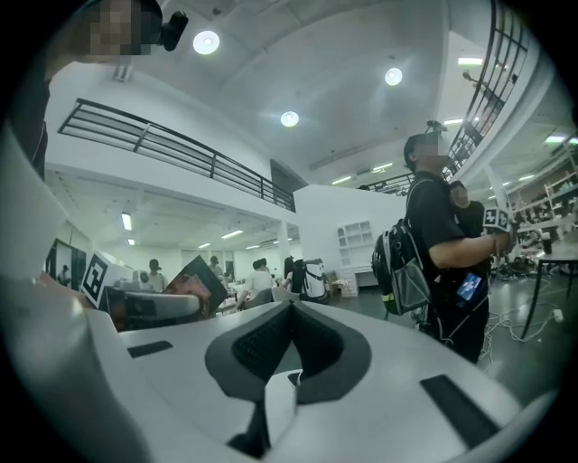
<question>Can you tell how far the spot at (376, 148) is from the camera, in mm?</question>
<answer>5914 mm.</answer>
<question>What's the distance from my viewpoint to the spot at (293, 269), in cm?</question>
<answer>267.3 cm.</answer>
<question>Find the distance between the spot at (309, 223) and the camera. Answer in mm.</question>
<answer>4625 mm.</answer>
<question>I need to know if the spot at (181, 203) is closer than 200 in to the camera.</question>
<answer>Yes.</answer>
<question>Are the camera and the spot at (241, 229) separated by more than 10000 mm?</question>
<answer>No.</answer>
